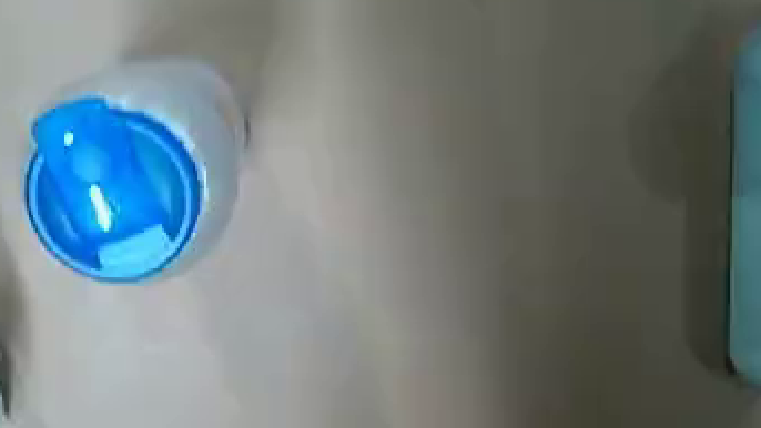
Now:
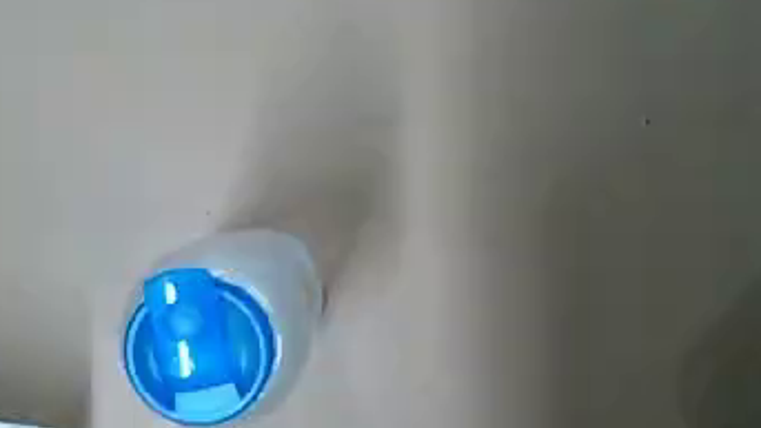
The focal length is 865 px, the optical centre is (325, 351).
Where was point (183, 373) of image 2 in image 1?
[102, 224]
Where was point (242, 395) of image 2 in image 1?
[173, 238]
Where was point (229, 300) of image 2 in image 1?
[136, 130]
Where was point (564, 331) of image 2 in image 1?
[508, 114]
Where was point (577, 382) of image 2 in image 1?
[530, 167]
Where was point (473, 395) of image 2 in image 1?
[423, 201]
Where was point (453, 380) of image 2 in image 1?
[399, 188]
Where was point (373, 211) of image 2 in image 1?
[281, 16]
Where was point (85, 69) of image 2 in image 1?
out of view
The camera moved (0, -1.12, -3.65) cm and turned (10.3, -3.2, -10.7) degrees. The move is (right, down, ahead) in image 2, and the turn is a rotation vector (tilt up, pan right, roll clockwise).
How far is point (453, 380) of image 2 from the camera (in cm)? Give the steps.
Same point in image 1: (399, 188)
Lens distortion: small
With the camera's turn undone = (399, 188) rotated by (-10.3, 3.2, 10.7) degrees = (461, 365)
Disparity in y = 365 - 380 = -15 px
Pixels from centre = 365 - 351 = 14 px
Depth = (focal length * move down - pixels from centre * move ahead) / disparity = (865 * (-1.12) - 14 * (-3.65)) / (-15) = (-968.8 - (-51.1)) / (-15) = -917.7 / (-15) = 61.2 cm
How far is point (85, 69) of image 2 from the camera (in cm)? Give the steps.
Same point in image 1: out of view, so can't triangulate
Estimated depth ≈ 57.3 cm
